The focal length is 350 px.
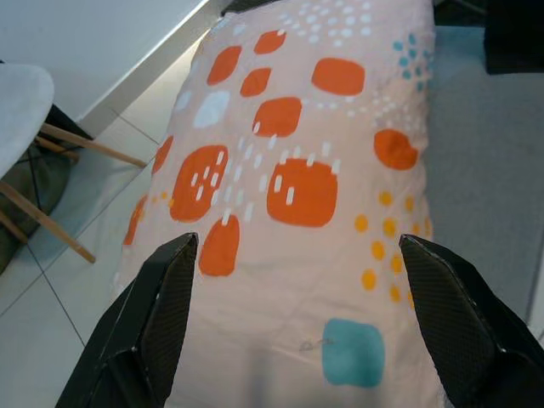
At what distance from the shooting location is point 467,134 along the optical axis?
0.440m

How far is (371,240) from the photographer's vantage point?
279mm

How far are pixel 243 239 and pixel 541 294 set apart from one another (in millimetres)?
302

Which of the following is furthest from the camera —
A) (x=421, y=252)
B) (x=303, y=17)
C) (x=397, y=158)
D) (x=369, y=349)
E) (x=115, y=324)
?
(x=303, y=17)

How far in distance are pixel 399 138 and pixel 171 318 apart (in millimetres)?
317

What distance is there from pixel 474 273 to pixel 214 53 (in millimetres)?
484

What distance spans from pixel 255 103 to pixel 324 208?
163 mm

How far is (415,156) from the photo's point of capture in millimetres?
343

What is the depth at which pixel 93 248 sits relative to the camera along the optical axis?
112.5cm

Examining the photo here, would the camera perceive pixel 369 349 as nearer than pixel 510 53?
Yes

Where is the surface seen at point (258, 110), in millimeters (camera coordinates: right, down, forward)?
(-16, -99, 380)

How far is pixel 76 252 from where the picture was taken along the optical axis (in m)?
1.134

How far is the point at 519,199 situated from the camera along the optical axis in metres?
0.384

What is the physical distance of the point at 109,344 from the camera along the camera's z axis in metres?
0.067

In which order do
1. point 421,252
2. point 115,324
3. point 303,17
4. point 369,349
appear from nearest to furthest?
point 115,324, point 421,252, point 369,349, point 303,17

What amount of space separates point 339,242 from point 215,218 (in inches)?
4.70

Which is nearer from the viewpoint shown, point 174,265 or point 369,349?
point 174,265

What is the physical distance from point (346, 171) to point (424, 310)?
22.2 cm

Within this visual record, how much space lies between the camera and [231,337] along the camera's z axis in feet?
0.907

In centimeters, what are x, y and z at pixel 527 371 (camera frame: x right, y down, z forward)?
(4.8, 3.2, 6.4)

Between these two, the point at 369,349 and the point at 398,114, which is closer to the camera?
the point at 369,349

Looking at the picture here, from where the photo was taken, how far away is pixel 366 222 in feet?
0.937

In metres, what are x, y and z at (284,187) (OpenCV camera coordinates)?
(0.010, -0.011, 0.312)
